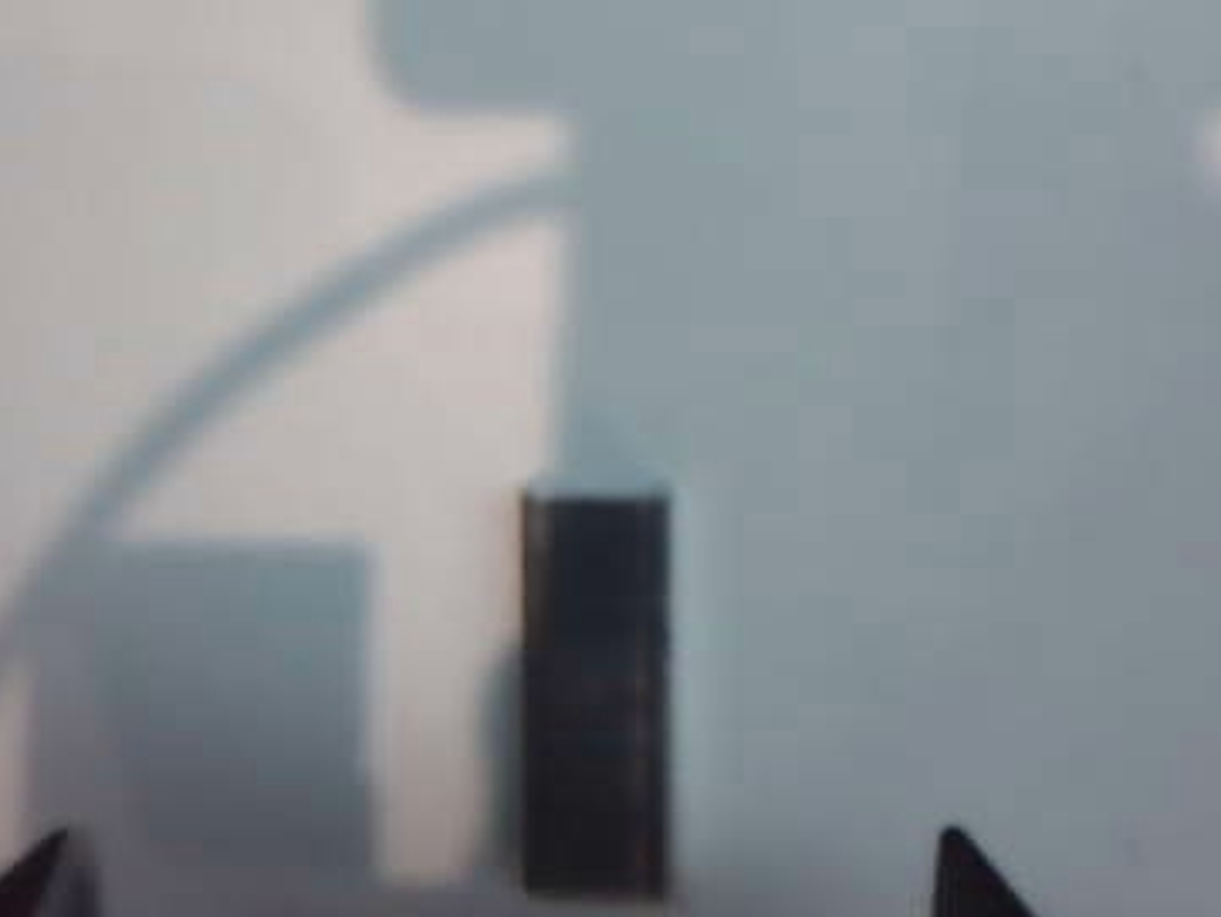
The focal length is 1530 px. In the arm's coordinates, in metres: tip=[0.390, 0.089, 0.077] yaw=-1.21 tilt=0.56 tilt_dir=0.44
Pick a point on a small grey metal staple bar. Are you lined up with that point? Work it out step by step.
Small grey metal staple bar: pixel (593, 688)
Going straight down, the gripper lands at: (578, 703)
Gap right in the picture ≈ 0.001 m
Gap up in the picture ≈ 0.001 m
Picture right, in the arm's axes = (cos(yaw), sin(yaw)) = (cos(-1.21), sin(-1.21)) = (0.353, -0.936)
Picture up, in the arm's axes = (-sin(yaw), cos(yaw)) = (0.936, 0.353)
Move = gap right * picture right + gap up * picture up = 0.001 * (0.353, -0.936) + 0.001 * (0.936, 0.353) = (0.001, -0.001) m
Goal = tip + move = (0.390, 0.089) + (0.001, -0.001) = (0.391, 0.088) m
Length of the move = sqrt(0.001^2 + (-0.001)^2) = 0.001 m
Lined up (within 0.02 m)? 0.001 < 0.02, so yes
